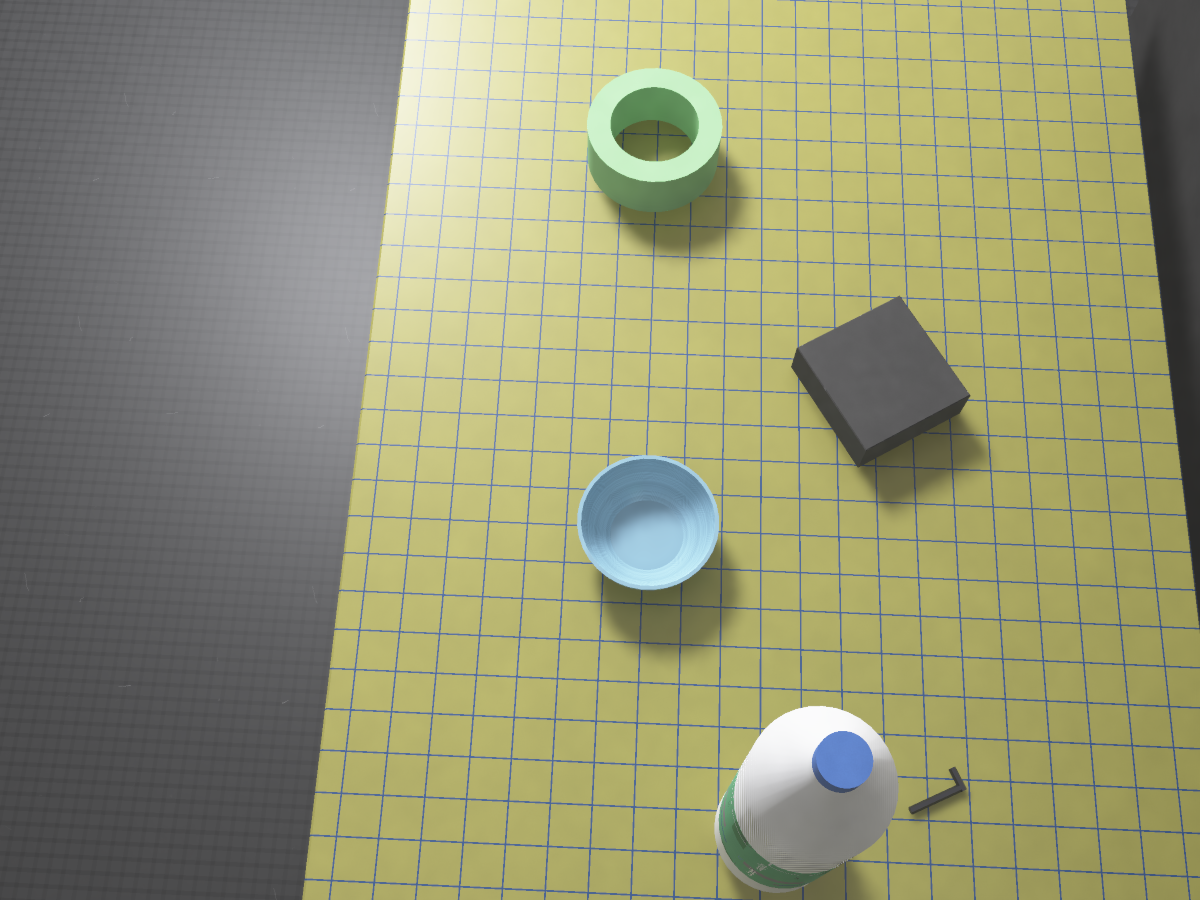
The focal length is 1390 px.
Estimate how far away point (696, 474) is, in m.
1.083
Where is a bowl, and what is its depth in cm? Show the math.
Pixel: (648, 522)
Opposite edges: (577, 522), (718, 522)
Apparent span = 718 − 577 = 141 px
Actual span ≈ 10.9 cm
Depth = focal length × actual span ÷ apparent span = 1390 × 10.9 ÷ 141 = 107.5 cm
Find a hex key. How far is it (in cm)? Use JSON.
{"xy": [942, 794], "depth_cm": 102.4}
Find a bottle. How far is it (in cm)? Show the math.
Pixel: (806, 799)
Opposite edges: (762, 732), (840, 863)
Apparent span = √((840 − 762)² + (863 − 732)²) = 152 px
Actual span ≈ 8.4 cm
Depth = focal length × actual span ÷ apparent span = 1390 × 8.4 ÷ 152 = 76.8 cm
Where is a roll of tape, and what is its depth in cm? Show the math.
Pixel: (659, 104)
Opposite edges: (654, 68), (654, 211)
Apparent span = 211 − 68 = 143 px
Actual span ≈ 12.6 cm
Depth = focal length × actual span ÷ apparent span = 1390 × 12.6 ÷ 143 = 122.5 cm
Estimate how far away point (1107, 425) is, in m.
1.140
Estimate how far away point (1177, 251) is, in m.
1.308
